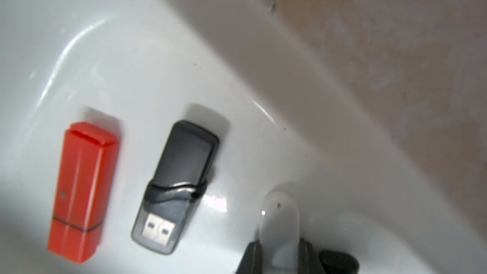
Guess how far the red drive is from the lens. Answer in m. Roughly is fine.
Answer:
~0.08m
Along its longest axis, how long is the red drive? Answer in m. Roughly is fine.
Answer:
~0.06m
